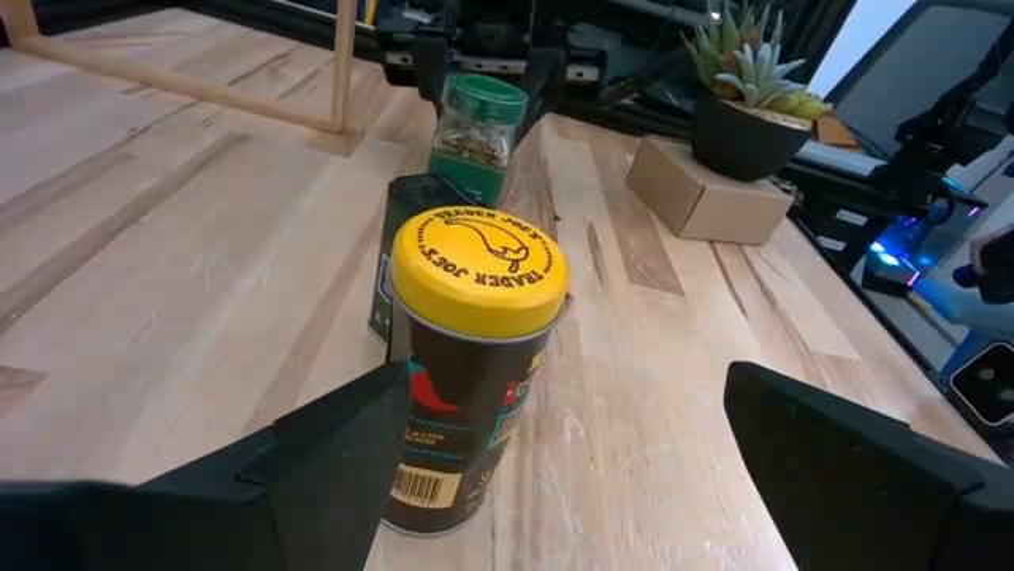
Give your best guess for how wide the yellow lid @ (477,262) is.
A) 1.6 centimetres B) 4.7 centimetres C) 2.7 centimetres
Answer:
B
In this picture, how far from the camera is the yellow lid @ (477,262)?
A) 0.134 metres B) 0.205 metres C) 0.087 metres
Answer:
A
